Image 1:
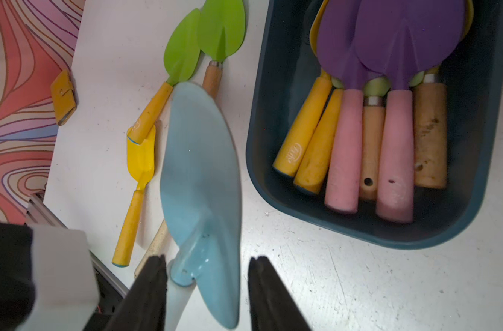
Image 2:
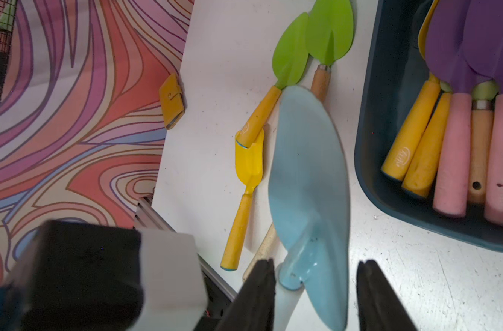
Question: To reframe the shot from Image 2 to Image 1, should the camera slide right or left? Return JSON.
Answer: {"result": "right"}

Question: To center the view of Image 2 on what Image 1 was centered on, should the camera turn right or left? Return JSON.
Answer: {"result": "right"}

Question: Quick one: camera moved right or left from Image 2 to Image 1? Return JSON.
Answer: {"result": "right"}

